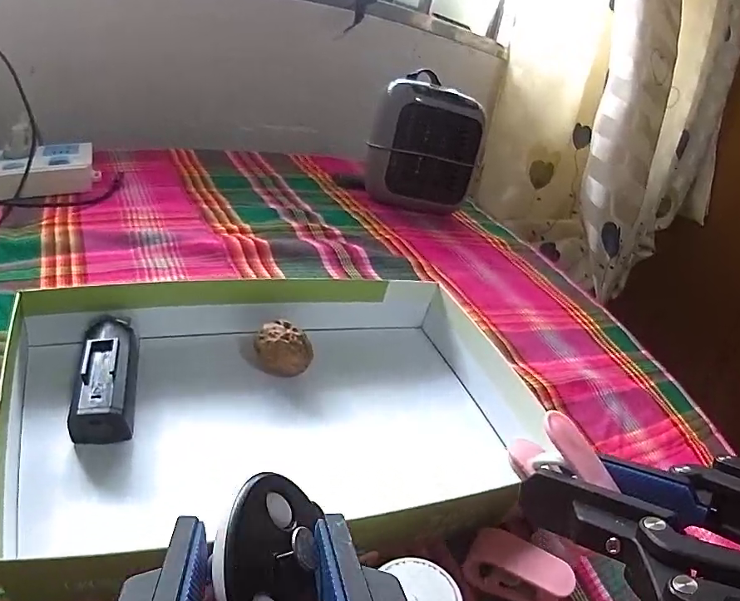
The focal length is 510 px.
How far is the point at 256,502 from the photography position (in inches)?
4.08

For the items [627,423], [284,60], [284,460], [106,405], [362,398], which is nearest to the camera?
[106,405]

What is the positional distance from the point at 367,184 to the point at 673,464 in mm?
377

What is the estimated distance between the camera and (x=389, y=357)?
29.6 centimetres

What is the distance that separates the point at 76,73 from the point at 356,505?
559 millimetres

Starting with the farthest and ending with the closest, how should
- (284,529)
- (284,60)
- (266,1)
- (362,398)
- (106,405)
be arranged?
(284,60)
(266,1)
(362,398)
(106,405)
(284,529)

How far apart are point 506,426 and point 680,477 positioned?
12.3cm

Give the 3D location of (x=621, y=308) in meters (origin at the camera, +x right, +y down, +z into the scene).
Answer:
(0.582, -0.006, 1.083)

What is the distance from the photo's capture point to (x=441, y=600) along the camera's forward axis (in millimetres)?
144

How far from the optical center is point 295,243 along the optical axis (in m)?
0.381

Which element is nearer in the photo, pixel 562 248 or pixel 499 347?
pixel 499 347

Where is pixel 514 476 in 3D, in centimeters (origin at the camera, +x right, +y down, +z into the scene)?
(7.7, 8.6, 24.5)

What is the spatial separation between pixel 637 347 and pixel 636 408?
11.5 cm

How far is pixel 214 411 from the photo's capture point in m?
0.222

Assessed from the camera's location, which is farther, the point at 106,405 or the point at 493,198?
the point at 493,198

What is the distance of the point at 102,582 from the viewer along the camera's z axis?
0.122m

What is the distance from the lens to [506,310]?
403 mm

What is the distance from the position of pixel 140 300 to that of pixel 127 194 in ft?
0.696

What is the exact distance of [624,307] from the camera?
1.078 metres

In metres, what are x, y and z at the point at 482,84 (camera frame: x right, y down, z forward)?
(0.195, -0.355, 0.775)

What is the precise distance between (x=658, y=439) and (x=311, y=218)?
0.332 metres

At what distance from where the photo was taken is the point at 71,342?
0.744 ft

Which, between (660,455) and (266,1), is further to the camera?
(266,1)
